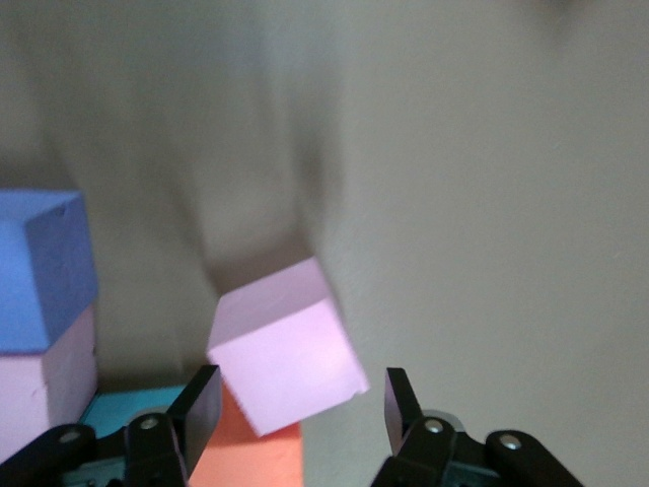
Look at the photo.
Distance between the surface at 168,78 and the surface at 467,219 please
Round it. 0.19 meters
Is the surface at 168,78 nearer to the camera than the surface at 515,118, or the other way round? the surface at 168,78
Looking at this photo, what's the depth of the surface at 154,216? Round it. 0.22 meters
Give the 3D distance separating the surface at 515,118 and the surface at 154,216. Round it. 0.22 meters
